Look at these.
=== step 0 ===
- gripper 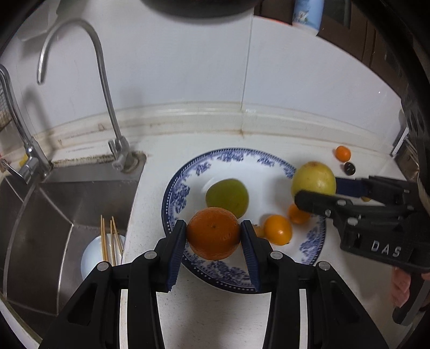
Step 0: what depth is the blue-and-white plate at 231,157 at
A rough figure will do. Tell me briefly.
Looks like 26 cm.
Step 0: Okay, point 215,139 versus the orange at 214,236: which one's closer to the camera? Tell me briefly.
Should be the orange at 214,236.
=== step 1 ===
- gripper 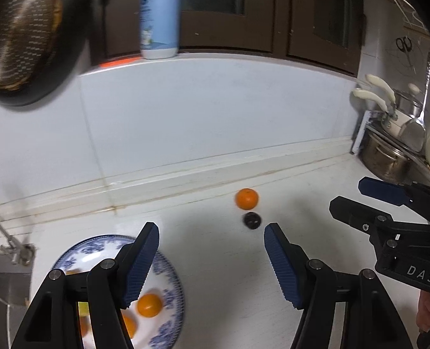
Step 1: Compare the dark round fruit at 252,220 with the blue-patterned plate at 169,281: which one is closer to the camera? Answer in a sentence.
The blue-patterned plate sits closer.
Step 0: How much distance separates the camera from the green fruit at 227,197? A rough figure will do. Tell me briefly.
Close to 17 cm.
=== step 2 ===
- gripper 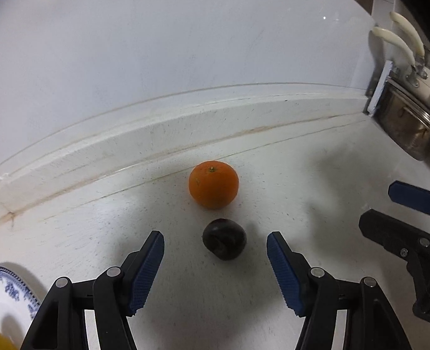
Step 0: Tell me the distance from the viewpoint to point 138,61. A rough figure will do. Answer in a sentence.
That's 21 cm.
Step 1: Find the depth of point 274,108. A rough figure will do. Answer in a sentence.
I'd estimate 37 cm.
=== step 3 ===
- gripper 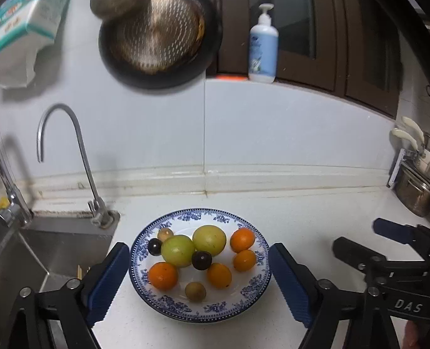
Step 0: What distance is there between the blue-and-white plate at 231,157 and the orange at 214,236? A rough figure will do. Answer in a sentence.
I'd say 18 cm.
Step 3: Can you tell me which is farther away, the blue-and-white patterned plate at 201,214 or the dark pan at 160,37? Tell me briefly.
Probably the blue-and-white patterned plate.
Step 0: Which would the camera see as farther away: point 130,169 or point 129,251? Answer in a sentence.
That would be point 130,169.
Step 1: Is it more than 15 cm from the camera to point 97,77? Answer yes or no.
Yes
